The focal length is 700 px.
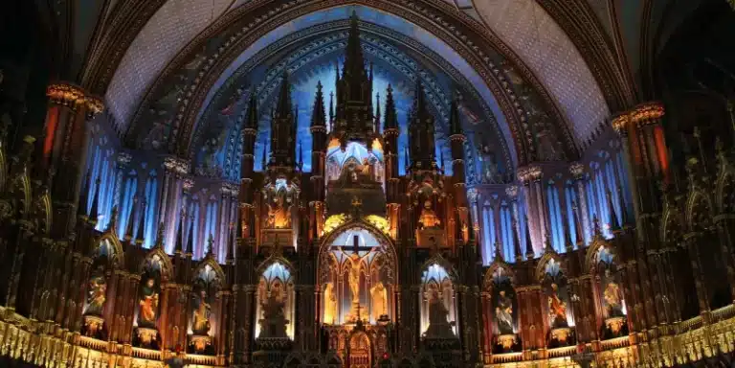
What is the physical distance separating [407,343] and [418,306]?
1.59m

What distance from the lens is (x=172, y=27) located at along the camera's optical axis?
29.2 m

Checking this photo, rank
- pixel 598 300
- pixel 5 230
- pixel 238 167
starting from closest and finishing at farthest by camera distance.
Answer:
pixel 5 230, pixel 598 300, pixel 238 167

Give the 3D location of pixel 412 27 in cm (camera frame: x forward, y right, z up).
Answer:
(3394, 221, 760)

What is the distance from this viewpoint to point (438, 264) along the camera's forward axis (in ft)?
90.8

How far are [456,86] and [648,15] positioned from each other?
1055cm

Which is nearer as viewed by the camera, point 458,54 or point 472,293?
point 472,293

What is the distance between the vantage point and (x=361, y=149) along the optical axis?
3089cm

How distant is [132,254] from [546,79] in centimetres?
1886

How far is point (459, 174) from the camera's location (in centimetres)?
2984

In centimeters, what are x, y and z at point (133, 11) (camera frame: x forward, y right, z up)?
(2622, -878, 648)

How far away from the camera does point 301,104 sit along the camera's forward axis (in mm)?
34781

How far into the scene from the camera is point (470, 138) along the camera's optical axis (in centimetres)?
3325

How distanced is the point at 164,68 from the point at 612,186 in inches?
756

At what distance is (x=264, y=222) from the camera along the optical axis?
28.8 metres

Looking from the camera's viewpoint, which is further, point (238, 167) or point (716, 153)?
point (238, 167)

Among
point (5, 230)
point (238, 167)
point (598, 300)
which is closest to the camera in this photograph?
point (5, 230)

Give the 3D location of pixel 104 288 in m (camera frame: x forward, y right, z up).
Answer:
(24.14, -9.08, -3.62)

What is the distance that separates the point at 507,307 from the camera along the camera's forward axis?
90.8ft

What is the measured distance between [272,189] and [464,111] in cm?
1047

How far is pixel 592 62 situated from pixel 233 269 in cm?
1619

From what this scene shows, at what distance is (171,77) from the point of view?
30.2 meters

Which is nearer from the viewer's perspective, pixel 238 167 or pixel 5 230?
pixel 5 230
